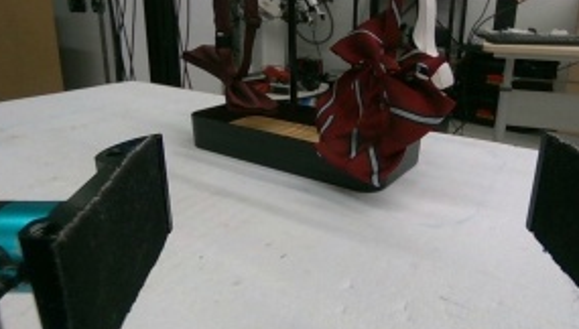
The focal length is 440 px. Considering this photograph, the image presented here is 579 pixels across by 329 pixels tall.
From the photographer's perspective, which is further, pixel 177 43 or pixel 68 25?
pixel 68 25

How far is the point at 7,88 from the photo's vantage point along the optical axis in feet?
5.848

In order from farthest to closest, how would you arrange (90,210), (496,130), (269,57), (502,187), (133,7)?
1. (269,57)
2. (496,130)
3. (133,7)
4. (502,187)
5. (90,210)

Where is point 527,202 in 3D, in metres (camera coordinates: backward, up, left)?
(-0.303, -0.026, -0.165)

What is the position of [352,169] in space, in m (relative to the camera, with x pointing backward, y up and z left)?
(-0.296, -0.003, -0.042)

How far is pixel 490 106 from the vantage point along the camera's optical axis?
2647mm

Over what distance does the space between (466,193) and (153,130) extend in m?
0.315

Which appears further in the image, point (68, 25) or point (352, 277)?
point (68, 25)

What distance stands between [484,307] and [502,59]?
2680 millimetres

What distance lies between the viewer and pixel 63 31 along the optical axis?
86.38 inches

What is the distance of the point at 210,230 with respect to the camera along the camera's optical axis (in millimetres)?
270

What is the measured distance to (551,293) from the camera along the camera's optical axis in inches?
8.32

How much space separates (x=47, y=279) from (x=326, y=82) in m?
3.304

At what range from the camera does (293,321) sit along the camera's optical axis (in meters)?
0.196

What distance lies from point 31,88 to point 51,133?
1643 mm

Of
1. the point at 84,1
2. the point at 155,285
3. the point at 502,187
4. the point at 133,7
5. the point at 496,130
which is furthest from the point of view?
the point at 84,1

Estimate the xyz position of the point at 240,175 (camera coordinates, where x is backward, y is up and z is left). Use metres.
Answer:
(-0.351, -0.008, 0.038)

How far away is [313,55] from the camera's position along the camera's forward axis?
3473mm

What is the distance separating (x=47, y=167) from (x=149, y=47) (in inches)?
46.78

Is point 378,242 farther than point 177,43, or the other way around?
point 177,43

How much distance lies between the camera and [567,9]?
2.538 m

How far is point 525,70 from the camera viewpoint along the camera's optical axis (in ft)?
7.705

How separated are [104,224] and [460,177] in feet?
1.041
